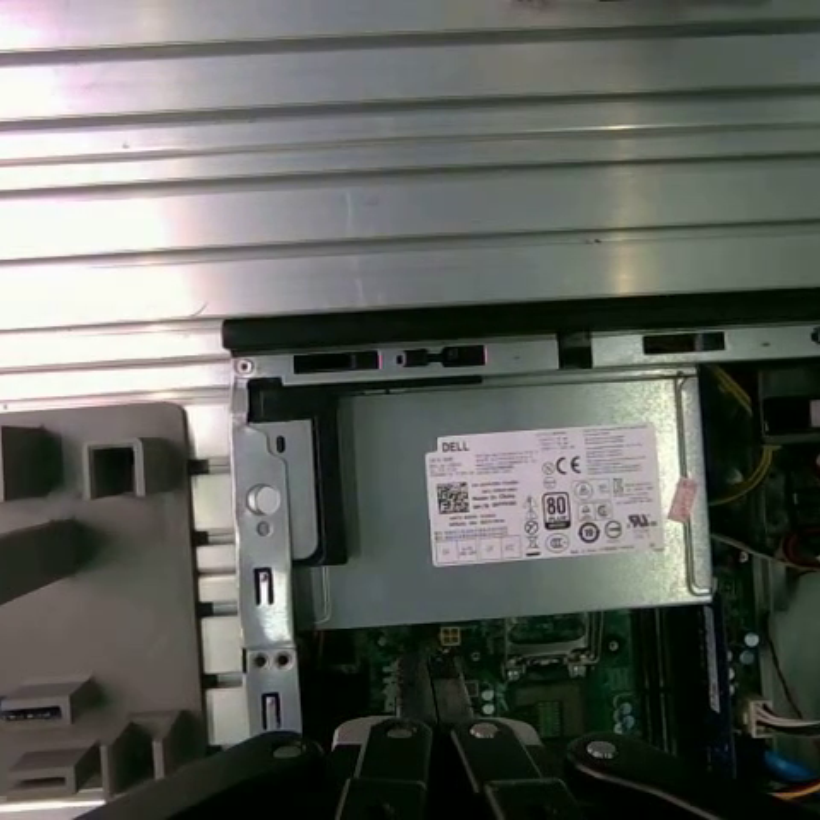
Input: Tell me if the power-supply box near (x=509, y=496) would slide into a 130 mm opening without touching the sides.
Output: yes
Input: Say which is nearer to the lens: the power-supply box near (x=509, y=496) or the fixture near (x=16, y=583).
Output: power-supply box
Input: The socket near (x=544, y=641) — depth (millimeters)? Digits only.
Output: 359
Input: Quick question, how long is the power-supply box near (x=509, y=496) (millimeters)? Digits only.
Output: 115
